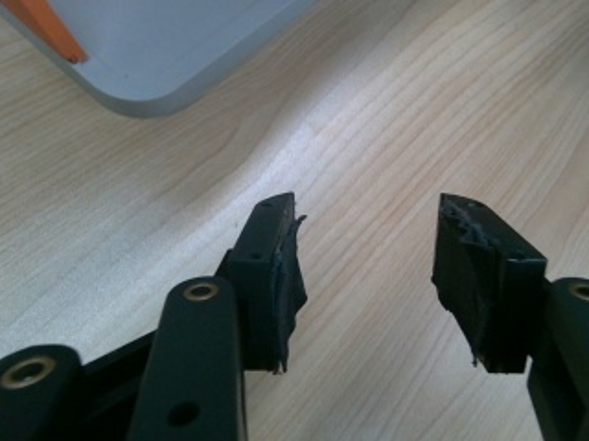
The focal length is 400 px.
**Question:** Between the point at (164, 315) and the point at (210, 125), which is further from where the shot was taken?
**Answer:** point at (210, 125)

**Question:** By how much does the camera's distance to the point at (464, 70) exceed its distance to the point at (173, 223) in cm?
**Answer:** 4.6

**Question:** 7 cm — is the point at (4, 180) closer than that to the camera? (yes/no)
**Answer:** no

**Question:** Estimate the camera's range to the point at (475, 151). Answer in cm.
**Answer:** 18.5

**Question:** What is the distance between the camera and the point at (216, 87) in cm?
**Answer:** 17.1

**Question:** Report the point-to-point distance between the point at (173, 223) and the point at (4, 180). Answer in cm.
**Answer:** 5.8

